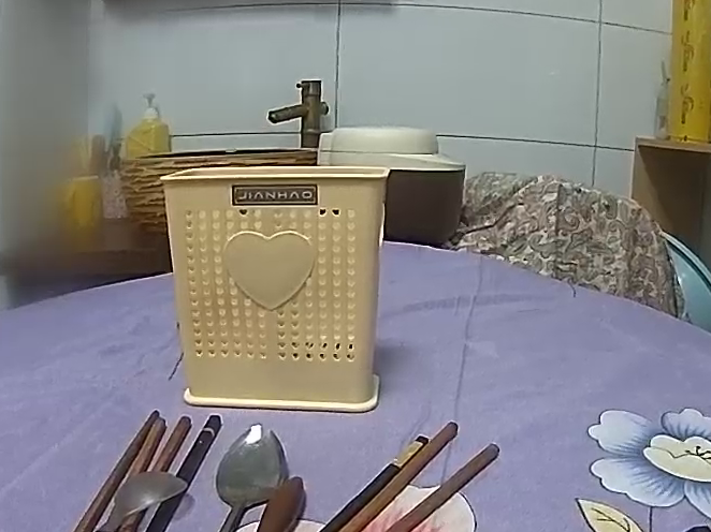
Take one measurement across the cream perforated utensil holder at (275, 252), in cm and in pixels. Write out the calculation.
True size ≈ 13.0 cm
Edges: (176, 284), (377, 289)
Size in the image = sqrt((377 - 176)^2 + (289 - 284)^2) = 201 px
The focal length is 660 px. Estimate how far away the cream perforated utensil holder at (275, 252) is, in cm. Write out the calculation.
Depth = focal length * true size / size in the image = 660 * 13.0 / 201 = 42.7 cm
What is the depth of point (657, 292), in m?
1.047
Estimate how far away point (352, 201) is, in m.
0.385
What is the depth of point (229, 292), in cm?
40.7
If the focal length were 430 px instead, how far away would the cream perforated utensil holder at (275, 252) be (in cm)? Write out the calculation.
Depth = focal length * true size / size in the image = 430 * 13.0 / 201 = 27.8 cm
